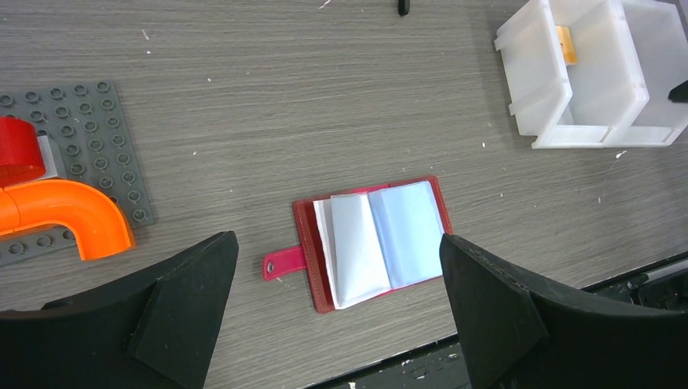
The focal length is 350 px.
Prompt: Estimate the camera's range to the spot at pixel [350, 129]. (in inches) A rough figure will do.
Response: 14 inches

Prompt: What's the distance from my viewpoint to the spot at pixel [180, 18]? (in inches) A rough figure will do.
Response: 13 inches

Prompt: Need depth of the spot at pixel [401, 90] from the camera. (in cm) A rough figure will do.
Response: 39 centimetres

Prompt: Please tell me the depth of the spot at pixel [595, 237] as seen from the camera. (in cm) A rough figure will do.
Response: 44 centimetres

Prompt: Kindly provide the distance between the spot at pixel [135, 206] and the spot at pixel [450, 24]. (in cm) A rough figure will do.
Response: 40 centimetres

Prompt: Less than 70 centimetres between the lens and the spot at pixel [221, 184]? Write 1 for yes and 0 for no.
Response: 1

